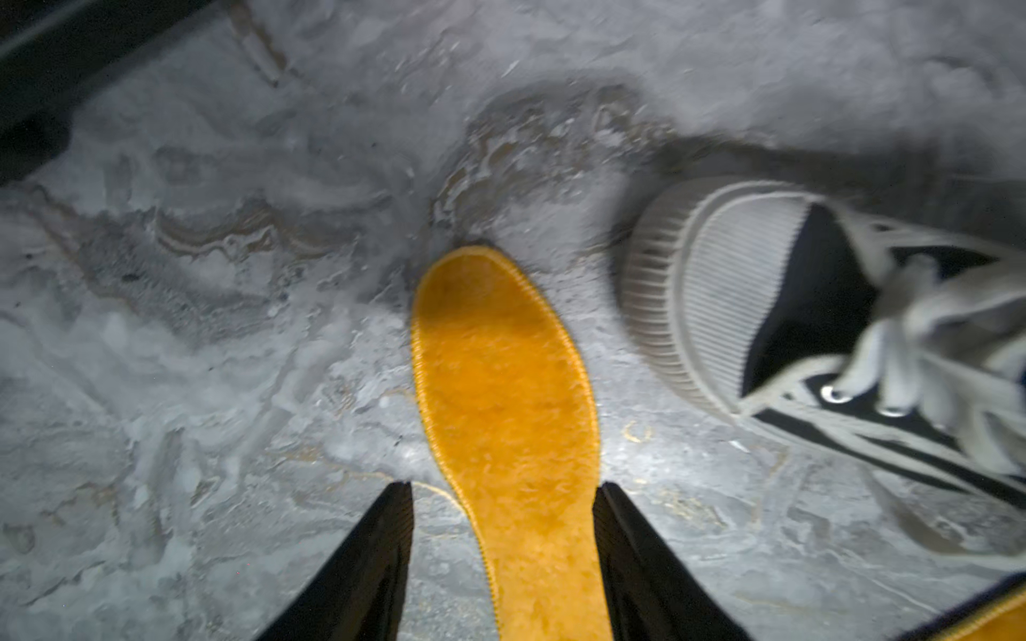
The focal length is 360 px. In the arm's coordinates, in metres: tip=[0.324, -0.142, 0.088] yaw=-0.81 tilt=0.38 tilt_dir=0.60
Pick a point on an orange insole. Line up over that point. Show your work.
Orange insole: at (504, 390)
Where the gripper would land: (495, 407)
Gap right in the picture ≈ 0.003 m
Gap up in the picture ≈ 0.006 m
Picture right, in the arm's axes = (cos(yaw), sin(yaw)) = (cos(-0.81), sin(-0.81)) = (0.689, -0.724)
Picture up, in the arm's axes = (-sin(yaw), cos(yaw)) = (0.724, 0.689)
Move = gap right × picture right + gap up × picture up = 0.003 × (0.689, -0.724) + 0.006 × (0.724, 0.689) = (0.006, 0.002) m
Target = tip + move = (0.324, -0.142) + (0.006, 0.002) = (0.330, -0.140) m
Length of the move = √(0.006² + 0.002²) = 0.006 m
Lined up to begin with (within 0.02 m)? 0.006 < 0.02, so yes
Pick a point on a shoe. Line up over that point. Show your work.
Shoe: at (821, 319)
Where the gripper would land: (495, 407)
Gap right in the picture ≈ 0.114 m
Gap up in the picture ≈ 0.042 m
Picture right, in the arm's axes = (cos(yaw), sin(yaw)) = (cos(-0.81), sin(-0.81)) = (0.689, -0.724)
Picture up, in the arm's axes = (-sin(yaw), cos(yaw)) = (0.724, 0.689)
Move = gap right × picture right + gap up × picture up = 0.114 × (0.689, -0.724) + 0.042 × (0.724, 0.689) = (0.109, -0.054) m
Target = tip + move = (0.324, -0.142) + (0.109, -0.054) = (0.433, -0.196) m
Length of the move = √(0.109² + (-0.054)²) = 0.122 m
Lined up to begin with (within 0.02 m)? 0.122 ≥ 0.02, so no
